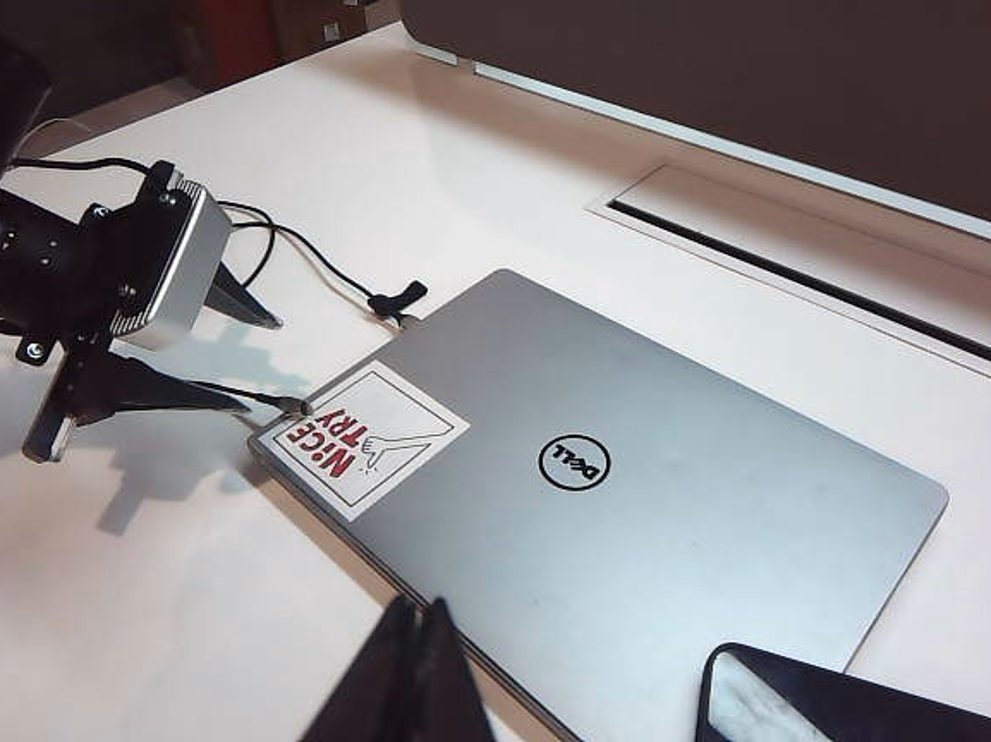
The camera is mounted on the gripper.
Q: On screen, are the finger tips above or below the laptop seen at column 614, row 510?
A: In the picture, the finger tips are below the laptop seen at column 614, row 510.
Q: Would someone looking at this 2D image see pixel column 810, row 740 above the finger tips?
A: No.
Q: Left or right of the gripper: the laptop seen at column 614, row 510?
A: My answer: right.
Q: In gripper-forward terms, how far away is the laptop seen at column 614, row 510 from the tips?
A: The laptop seen at column 614, row 510 is 0.240m ahead.
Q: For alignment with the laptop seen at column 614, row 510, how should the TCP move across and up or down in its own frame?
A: Move the gripper 0.066m right and 0.216m down.
